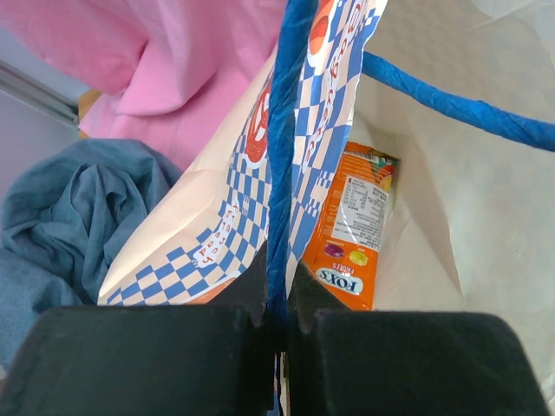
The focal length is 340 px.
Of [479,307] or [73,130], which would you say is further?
[73,130]

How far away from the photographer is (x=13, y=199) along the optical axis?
33.9cm

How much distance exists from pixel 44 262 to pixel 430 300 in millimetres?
373

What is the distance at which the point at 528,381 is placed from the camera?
0.101 ft

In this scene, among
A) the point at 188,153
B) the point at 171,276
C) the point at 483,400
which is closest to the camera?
the point at 483,400

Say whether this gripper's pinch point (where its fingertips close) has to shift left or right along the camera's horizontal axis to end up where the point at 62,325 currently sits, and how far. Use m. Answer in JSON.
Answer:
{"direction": "left", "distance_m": 0.021}

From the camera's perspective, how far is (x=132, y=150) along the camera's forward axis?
1.226 ft

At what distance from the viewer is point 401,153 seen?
0.308 meters

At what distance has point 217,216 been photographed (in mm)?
252

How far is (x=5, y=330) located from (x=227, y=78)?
0.359 m

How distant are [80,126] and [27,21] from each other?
22.0 cm

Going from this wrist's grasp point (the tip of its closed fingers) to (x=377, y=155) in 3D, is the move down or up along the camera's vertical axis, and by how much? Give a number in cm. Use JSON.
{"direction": "up", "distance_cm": 7.2}

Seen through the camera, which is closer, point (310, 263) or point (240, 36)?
point (310, 263)

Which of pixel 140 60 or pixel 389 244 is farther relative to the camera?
pixel 140 60

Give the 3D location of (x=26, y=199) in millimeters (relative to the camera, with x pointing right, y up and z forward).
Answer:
(-269, 12, 351)

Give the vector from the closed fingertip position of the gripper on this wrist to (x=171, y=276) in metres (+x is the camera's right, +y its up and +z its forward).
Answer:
(-0.079, -0.028, 0.094)

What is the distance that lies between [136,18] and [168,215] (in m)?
0.301

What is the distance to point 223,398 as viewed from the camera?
1.24 inches

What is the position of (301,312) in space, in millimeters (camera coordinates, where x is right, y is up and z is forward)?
(4, -22, 75)

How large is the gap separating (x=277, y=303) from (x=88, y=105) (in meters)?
0.637

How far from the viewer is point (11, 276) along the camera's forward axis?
30.0cm

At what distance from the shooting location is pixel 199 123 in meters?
0.451

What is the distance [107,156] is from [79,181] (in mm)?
42

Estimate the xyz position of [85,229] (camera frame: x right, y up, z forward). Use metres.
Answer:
(-0.205, -0.019, 0.348)

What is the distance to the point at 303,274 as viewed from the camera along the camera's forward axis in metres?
0.106

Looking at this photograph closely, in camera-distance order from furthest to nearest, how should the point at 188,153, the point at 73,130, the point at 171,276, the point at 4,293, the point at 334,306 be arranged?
the point at 73,130 → the point at 188,153 → the point at 4,293 → the point at 171,276 → the point at 334,306

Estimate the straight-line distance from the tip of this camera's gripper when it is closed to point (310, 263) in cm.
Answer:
16.0
